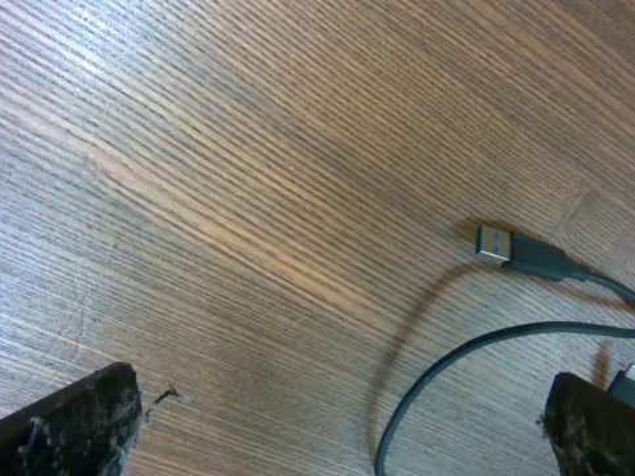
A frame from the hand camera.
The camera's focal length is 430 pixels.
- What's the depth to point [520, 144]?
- ~0.161m.
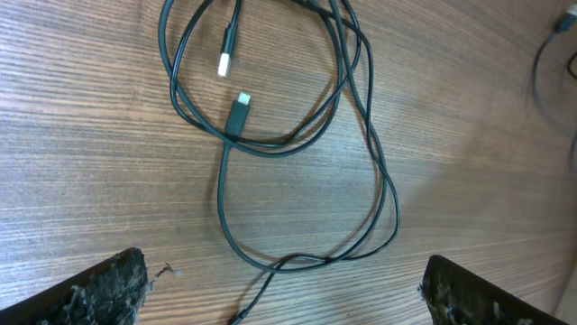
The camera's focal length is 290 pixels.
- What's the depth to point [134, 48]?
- ~0.170m.
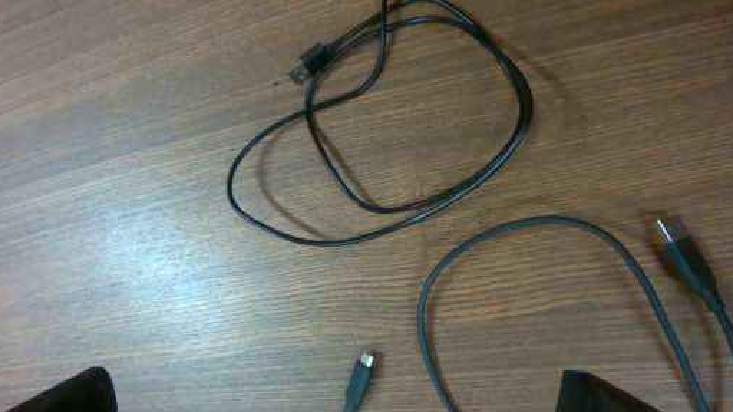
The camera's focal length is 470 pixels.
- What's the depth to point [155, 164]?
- ~0.327m.
